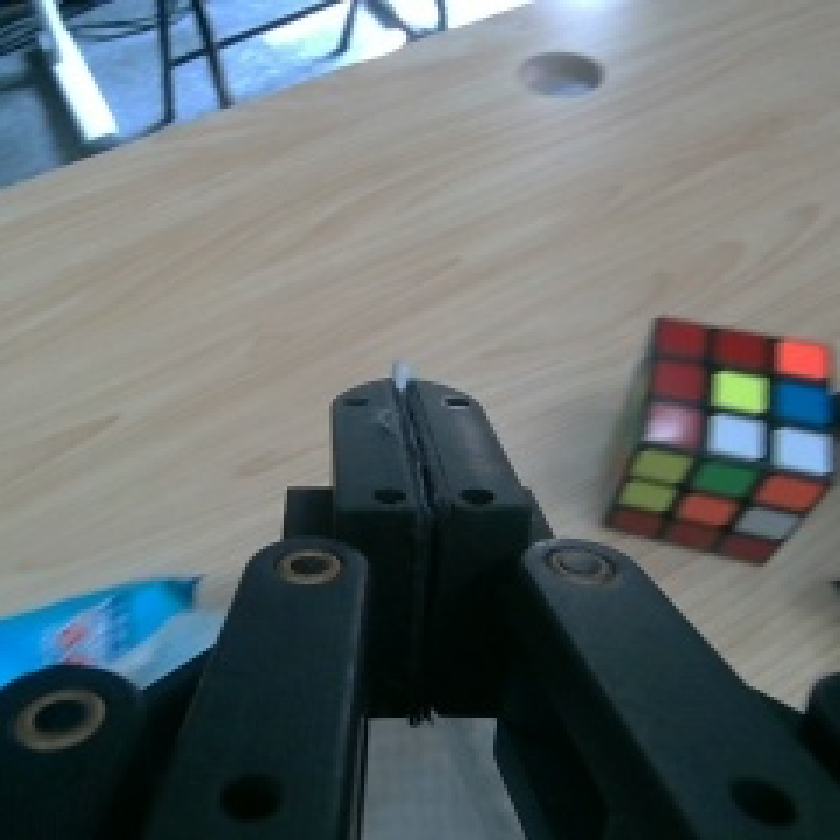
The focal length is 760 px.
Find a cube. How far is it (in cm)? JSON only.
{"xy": [722, 449], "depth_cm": 22.8}
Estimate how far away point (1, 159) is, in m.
1.457
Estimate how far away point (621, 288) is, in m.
0.346
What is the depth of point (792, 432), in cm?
22.9
